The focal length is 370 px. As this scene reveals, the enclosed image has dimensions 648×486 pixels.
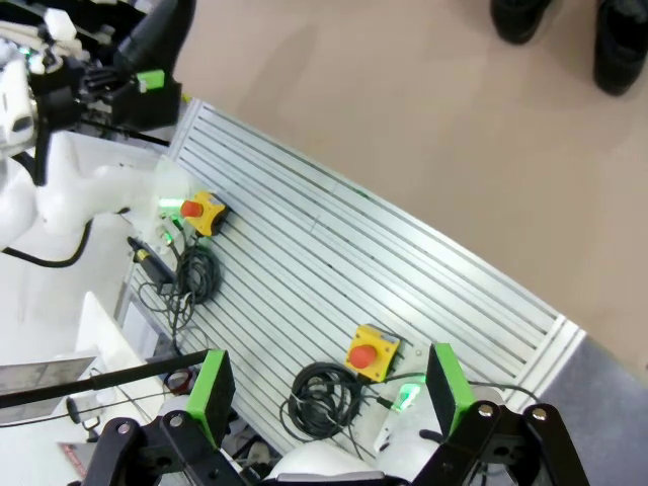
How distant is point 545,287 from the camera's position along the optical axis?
1.352 ft

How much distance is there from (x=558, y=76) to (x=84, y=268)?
2.35 meters

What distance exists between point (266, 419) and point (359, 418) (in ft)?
0.81

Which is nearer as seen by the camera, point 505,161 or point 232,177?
point 505,161

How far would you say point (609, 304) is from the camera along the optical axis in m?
0.37

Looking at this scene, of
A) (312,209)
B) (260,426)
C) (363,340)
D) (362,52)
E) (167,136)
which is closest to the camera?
(362,52)

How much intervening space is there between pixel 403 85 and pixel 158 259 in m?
0.77

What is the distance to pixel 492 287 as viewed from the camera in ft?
1.86

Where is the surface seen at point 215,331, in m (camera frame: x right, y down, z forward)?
(-0.265, 0.198, 0.857)

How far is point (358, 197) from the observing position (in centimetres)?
68.5

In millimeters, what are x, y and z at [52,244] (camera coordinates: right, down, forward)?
(-1511, -32, 1652)

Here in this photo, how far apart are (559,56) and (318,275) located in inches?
22.75

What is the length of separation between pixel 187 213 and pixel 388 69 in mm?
511

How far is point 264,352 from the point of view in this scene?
0.79 m

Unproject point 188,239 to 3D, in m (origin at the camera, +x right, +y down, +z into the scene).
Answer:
(-0.334, -0.027, 0.868)

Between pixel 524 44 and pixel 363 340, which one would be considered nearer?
pixel 524 44

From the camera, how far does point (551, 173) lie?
0.41 meters

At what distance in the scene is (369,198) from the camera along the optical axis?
675mm

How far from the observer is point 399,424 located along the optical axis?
0.46m

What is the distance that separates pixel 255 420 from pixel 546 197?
0.76 m

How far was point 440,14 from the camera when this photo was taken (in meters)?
0.47

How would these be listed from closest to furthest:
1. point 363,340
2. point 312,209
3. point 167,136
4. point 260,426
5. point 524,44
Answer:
point 524,44 → point 363,340 → point 312,209 → point 260,426 → point 167,136

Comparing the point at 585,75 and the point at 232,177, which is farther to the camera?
the point at 232,177
